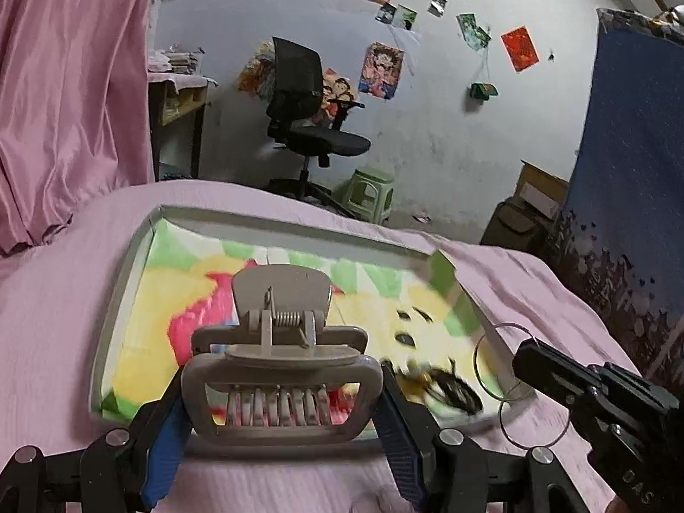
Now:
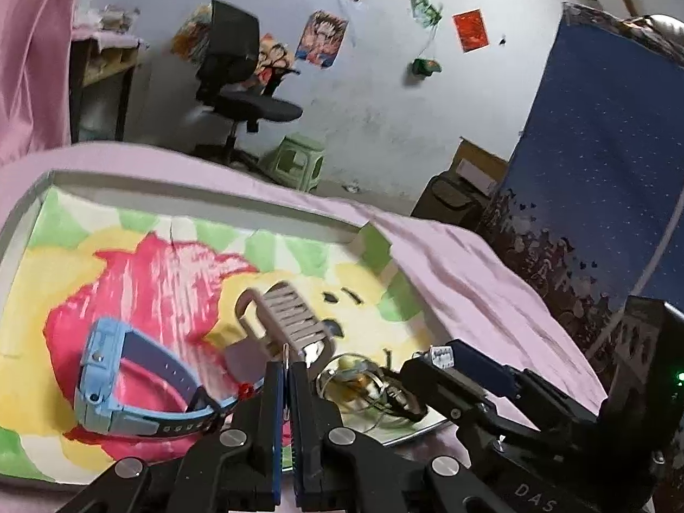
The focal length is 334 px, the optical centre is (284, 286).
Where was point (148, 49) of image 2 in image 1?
[217, 87]
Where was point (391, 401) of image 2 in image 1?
[453, 397]
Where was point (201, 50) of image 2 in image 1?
[268, 87]
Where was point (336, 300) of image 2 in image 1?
[408, 317]
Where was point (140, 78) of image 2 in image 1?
[211, 115]
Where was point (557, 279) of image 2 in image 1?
[619, 298]
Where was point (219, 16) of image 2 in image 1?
[281, 53]
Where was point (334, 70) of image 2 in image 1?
[396, 101]
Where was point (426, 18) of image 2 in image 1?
[477, 41]
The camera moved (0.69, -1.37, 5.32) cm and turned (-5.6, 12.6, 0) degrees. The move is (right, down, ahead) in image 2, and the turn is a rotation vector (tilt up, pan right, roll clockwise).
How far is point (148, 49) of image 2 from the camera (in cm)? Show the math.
Same point in image 1: (217, 87)
Lens distortion: too large to triangulate
Depth ≈ 141.7 cm
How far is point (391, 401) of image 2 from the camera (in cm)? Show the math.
Same point in image 1: (453, 397)
Lens distortion: too large to triangulate
Depth ≈ 20.4 cm
